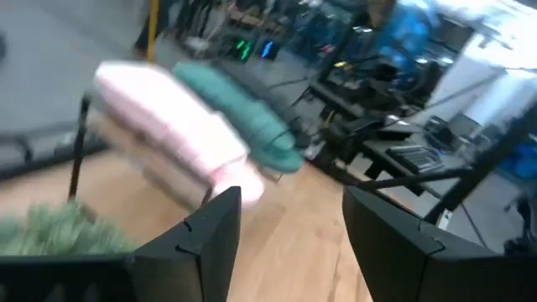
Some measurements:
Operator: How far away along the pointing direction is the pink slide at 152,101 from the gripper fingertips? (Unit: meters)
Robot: 0.229
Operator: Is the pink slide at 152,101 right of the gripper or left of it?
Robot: left
